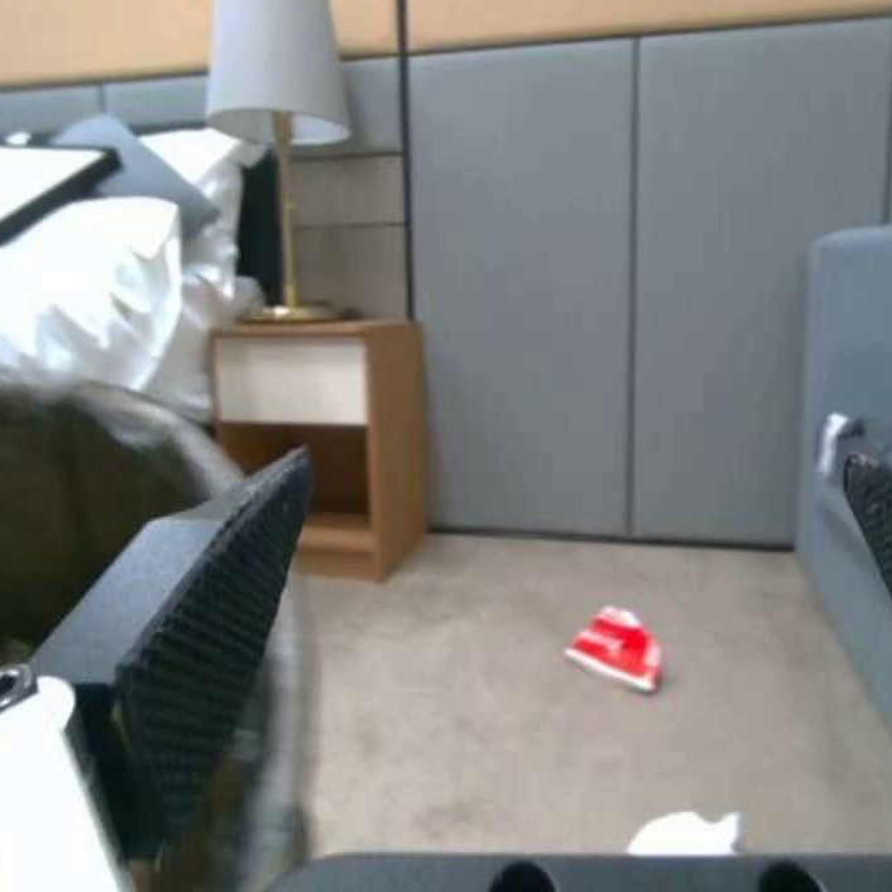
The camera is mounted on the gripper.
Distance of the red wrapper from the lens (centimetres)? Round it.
103
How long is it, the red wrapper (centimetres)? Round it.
15
